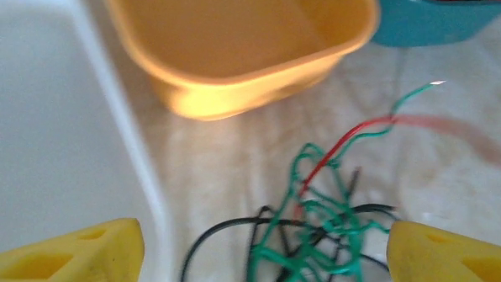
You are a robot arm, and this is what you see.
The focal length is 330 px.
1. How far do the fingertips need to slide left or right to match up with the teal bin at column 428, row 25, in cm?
About 12.9 cm right, I think.
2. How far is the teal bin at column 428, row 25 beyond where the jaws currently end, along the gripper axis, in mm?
The teal bin at column 428, row 25: 197 mm.
